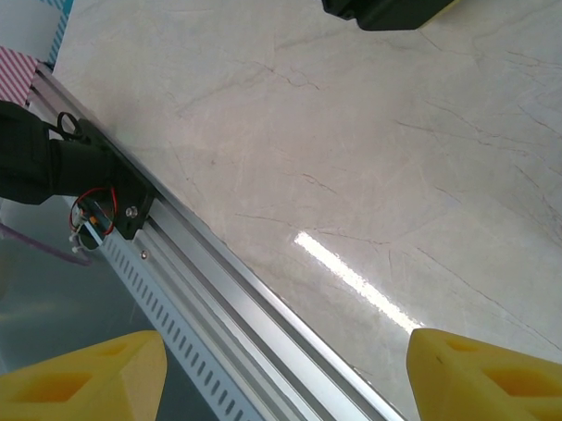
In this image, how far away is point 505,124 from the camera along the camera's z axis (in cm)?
20.3

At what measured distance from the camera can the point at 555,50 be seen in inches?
7.54

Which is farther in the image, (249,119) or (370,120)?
(249,119)

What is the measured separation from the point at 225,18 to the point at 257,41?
2.07 inches

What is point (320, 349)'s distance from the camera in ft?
0.870

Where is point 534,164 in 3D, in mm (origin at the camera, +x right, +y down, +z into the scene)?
(136, -25, 194)

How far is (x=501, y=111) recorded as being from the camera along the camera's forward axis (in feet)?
0.671

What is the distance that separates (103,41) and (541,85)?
0.493m

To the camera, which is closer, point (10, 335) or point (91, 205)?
point (91, 205)

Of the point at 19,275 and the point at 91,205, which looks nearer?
the point at 91,205

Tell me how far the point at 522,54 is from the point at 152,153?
339mm

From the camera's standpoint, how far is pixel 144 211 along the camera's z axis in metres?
0.390

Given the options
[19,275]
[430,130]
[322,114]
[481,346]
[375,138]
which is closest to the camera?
[481,346]

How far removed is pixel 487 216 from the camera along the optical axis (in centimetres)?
20.6

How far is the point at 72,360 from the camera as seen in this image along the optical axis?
0.073m

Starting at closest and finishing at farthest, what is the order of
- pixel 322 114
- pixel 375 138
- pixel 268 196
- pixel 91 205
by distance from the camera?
1. pixel 375 138
2. pixel 322 114
3. pixel 268 196
4. pixel 91 205

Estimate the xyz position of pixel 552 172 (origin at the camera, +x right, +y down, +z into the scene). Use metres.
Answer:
(0.142, -0.020, 0.190)

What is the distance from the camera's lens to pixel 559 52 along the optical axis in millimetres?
191

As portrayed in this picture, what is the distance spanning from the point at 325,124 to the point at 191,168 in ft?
0.496

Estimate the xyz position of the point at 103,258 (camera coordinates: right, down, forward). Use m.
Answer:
(-0.220, 0.060, 0.447)

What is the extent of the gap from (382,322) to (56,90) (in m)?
0.577

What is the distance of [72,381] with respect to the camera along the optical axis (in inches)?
2.76

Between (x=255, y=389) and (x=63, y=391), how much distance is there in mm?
254
